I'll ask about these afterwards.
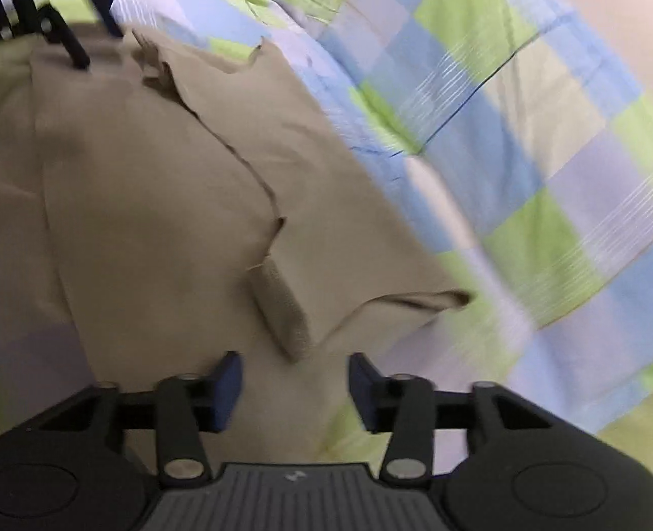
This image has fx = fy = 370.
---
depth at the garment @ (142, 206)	17.0 centimetres
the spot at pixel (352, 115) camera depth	51.6 centimetres
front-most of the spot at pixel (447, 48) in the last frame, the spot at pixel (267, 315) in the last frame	The spot at pixel (267, 315) in the last frame
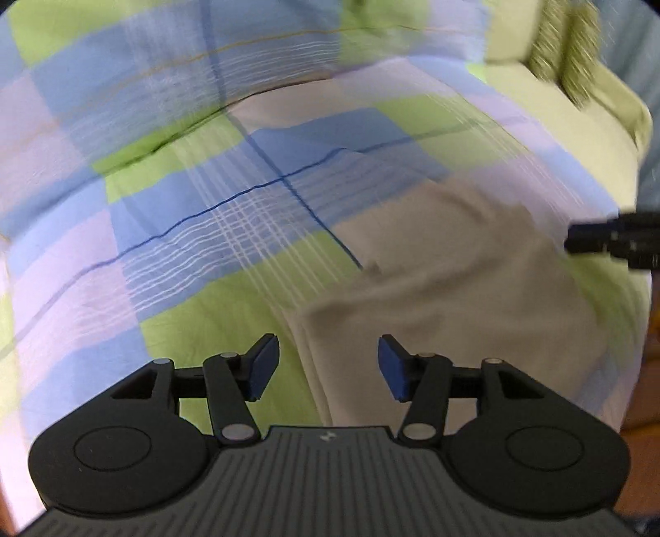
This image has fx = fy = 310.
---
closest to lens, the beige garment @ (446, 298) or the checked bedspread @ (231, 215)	The beige garment
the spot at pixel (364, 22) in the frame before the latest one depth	60.4 centimetres
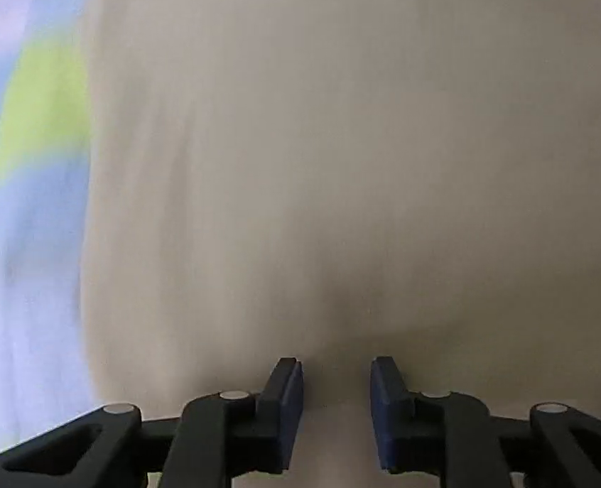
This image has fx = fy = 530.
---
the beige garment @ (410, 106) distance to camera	22.5 centimetres
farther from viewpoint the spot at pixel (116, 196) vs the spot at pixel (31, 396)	The spot at pixel (116, 196)
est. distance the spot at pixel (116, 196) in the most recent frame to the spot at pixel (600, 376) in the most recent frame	21.2 centimetres
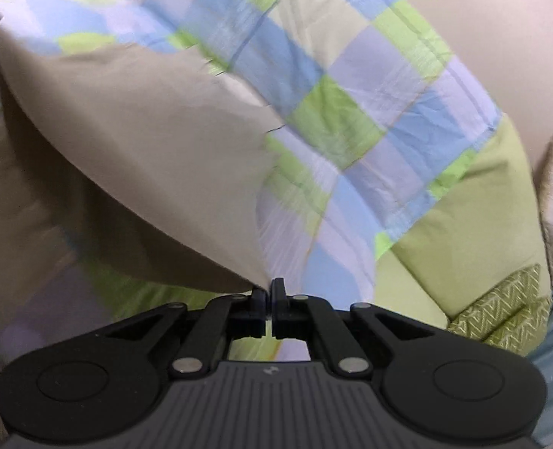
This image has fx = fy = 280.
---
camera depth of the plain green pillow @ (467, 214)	58.2 centimetres
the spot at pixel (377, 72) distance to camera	46.7 centimetres
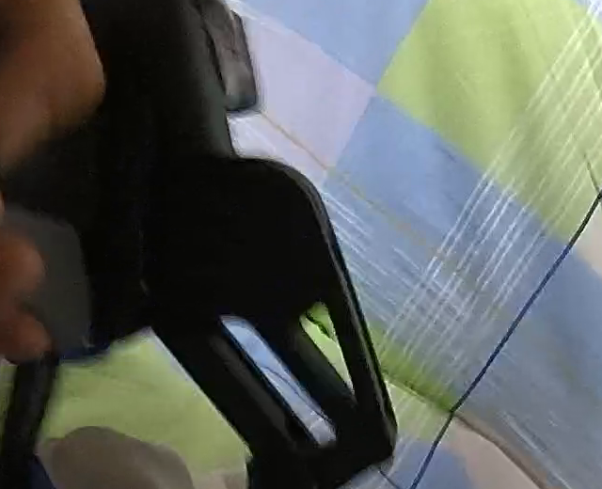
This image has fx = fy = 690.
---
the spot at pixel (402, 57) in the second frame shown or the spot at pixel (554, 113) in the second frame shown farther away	The spot at pixel (554, 113) in the second frame shown
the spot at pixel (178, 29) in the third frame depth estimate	28.8 centimetres
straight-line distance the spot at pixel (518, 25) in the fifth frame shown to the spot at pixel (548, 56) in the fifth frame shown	2.9 centimetres
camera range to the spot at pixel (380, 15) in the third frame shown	25.7 centimetres
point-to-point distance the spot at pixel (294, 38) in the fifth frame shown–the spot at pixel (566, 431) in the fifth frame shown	34.6 centimetres
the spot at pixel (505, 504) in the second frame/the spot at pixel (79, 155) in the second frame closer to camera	The spot at pixel (505, 504) in the second frame
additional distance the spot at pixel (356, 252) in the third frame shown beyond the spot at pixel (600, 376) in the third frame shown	3.7 centimetres
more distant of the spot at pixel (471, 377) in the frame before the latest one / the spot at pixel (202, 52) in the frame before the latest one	The spot at pixel (202, 52) in the frame before the latest one
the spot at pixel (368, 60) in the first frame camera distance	62.0 centimetres
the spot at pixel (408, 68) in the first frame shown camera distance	57.4 centimetres
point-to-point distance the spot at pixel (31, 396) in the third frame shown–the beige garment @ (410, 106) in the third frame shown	20.3 centimetres
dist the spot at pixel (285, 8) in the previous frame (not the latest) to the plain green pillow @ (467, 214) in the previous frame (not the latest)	63.4 centimetres
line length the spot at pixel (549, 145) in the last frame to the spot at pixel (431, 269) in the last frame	12.3 centimetres
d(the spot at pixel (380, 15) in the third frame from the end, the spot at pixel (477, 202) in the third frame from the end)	12.2 centimetres
